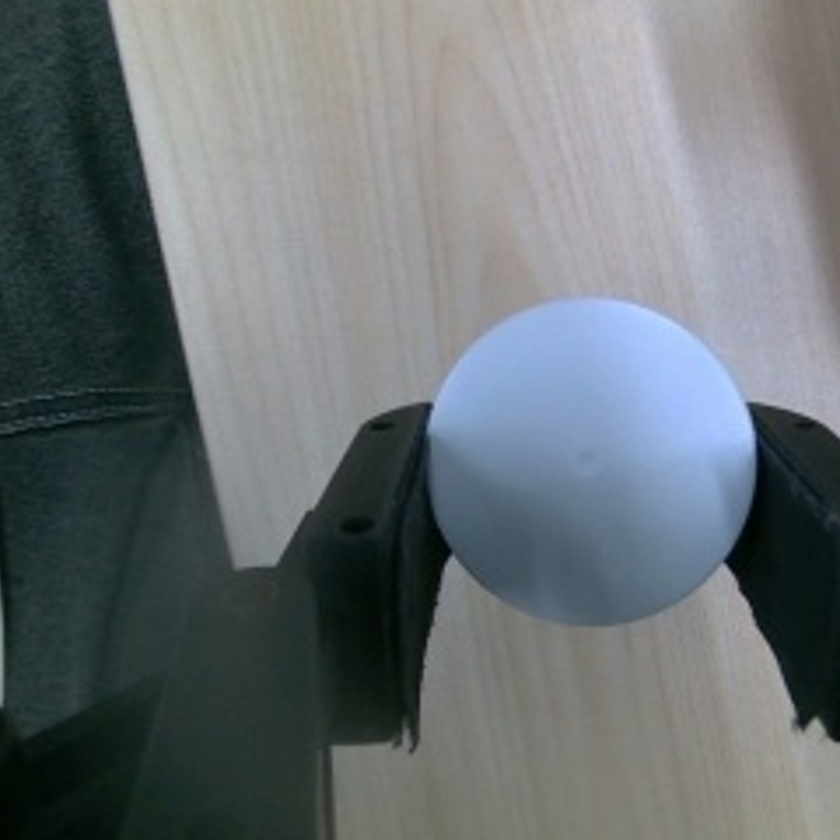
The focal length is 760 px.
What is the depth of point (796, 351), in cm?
15.2
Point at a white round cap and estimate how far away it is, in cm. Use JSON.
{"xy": [593, 432], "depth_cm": 8.2}
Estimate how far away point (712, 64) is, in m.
0.150
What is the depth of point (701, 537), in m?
0.081
